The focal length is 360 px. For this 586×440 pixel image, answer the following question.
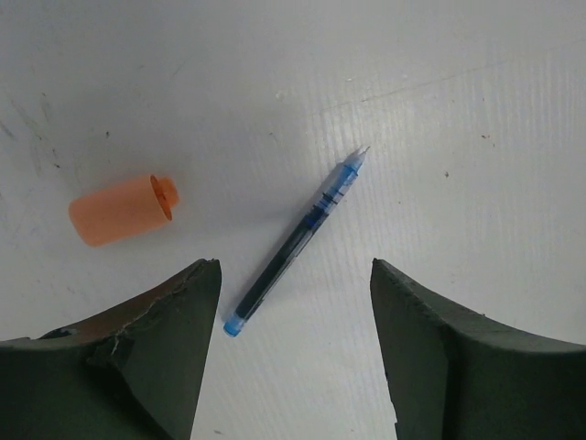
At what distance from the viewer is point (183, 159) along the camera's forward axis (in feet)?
0.558

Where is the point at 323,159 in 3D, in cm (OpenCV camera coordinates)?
(1.5, -3.2, 18.0)

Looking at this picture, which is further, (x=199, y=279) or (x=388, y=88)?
(x=388, y=88)

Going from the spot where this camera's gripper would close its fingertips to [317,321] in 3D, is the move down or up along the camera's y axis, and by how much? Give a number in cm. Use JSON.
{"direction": "down", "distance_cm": 3.9}

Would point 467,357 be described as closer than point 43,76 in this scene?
Yes

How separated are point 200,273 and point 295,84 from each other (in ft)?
0.322

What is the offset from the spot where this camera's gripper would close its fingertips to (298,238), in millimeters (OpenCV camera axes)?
(2, -10, 37)

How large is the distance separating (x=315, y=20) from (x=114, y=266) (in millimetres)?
153

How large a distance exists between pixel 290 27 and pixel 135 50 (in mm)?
68

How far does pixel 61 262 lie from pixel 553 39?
269mm

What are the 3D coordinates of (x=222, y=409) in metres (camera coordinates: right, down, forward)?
(-0.044, 0.115, 0.221)

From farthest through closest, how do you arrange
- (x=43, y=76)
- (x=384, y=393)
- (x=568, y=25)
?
(x=384, y=393)
(x=568, y=25)
(x=43, y=76)

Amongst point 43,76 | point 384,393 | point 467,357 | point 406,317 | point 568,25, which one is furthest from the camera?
point 384,393

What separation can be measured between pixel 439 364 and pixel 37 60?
18.5cm

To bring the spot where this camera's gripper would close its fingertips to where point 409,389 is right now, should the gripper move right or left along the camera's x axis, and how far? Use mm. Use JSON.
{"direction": "right", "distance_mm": 32}

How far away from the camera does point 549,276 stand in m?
0.225

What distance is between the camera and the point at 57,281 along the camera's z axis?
0.180 meters

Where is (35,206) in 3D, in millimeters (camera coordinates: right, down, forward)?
(-122, -8, 167)

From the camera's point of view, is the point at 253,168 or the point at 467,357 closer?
the point at 467,357

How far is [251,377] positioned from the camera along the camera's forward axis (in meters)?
0.217

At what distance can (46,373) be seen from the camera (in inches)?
1.92

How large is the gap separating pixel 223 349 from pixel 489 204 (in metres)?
0.173

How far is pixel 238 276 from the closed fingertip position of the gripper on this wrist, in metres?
0.054

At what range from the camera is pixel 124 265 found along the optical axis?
7.18 inches

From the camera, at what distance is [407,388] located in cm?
10.0

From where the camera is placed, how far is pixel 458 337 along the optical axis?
7.1 centimetres

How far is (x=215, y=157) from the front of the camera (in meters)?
0.172
